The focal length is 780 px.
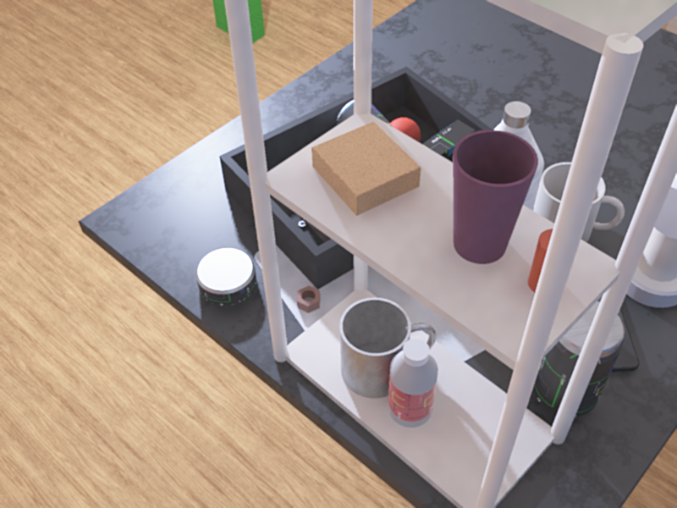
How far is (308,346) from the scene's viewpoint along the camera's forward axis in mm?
1060

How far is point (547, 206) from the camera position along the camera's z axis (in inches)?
44.82

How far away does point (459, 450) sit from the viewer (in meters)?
0.96

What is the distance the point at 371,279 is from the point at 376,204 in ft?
1.24

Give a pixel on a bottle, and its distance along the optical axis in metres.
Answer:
[412,384], 0.908 metres

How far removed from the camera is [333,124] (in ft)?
4.34

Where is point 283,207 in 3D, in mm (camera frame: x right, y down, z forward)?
(-88, -73, 1246)

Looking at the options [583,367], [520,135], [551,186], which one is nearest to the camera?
[583,367]

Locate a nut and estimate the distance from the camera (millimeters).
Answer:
(307, 294), 1125 millimeters

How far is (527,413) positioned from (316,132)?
0.58 m

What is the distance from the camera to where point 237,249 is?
3.919ft

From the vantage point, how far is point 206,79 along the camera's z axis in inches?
108.62

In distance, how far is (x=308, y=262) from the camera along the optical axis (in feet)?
3.67

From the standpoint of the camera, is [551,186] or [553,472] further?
[551,186]

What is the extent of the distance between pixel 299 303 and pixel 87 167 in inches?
62.37

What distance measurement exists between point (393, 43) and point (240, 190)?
525 mm

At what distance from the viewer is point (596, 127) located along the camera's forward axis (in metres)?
0.45

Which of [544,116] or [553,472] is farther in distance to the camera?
[544,116]

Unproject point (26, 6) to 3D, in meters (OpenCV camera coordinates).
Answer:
(-1.229, -0.975, 3.089)
